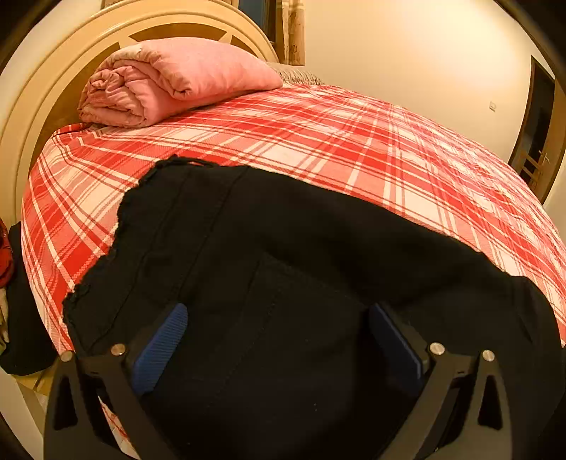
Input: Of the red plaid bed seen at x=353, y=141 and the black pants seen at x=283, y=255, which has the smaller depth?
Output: the black pants
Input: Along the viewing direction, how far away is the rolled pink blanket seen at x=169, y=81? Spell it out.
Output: twenty-nine centimetres
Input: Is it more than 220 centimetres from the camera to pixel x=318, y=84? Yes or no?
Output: no
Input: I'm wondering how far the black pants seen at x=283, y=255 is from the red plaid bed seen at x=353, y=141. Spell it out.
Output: twenty-nine centimetres
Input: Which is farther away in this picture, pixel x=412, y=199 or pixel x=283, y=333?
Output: pixel x=412, y=199
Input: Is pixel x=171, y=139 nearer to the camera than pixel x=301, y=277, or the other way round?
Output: pixel x=301, y=277
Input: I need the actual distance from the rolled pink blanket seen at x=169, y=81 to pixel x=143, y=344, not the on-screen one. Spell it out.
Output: forty-three centimetres
